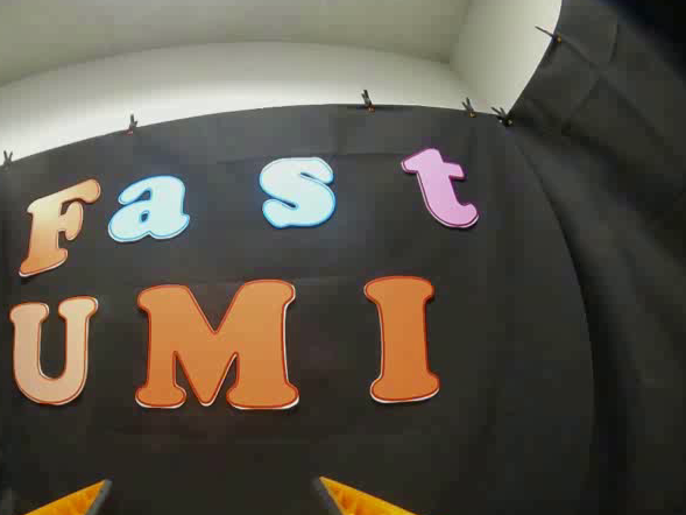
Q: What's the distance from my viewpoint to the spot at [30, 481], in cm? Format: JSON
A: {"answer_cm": 56.3}
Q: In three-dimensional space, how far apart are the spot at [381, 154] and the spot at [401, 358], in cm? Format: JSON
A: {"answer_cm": 65.7}
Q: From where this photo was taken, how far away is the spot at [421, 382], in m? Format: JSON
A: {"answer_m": 0.758}
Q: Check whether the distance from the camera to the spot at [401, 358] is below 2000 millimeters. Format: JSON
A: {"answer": true}
